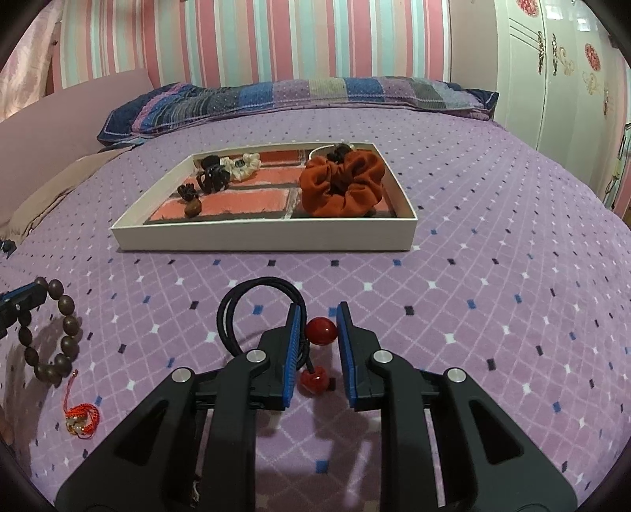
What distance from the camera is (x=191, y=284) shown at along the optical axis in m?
0.187

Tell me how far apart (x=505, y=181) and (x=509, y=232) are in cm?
18.9

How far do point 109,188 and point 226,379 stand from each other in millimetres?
657

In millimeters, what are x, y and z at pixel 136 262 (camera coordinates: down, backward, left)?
(13, -215, 196)

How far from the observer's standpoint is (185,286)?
0.609 ft

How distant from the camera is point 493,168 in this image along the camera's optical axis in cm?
37.4

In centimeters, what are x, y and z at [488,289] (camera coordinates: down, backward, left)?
(3.2, -16.4, -14.5)

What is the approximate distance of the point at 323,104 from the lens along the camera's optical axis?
0.911m

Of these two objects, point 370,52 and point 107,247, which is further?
point 370,52

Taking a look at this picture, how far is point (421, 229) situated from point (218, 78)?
1.826 metres

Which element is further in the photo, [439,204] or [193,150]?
[193,150]

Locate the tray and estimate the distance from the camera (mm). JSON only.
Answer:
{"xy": [268, 238], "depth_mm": 208}

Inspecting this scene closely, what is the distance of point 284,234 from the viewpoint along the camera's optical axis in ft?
0.672

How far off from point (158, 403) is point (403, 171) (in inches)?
15.70

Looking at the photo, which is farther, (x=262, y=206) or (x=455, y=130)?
(x=455, y=130)

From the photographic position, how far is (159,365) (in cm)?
12.8

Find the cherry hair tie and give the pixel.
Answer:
[322,332]

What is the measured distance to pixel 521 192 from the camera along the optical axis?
0.995 feet

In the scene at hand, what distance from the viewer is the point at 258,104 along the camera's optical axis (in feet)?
3.015
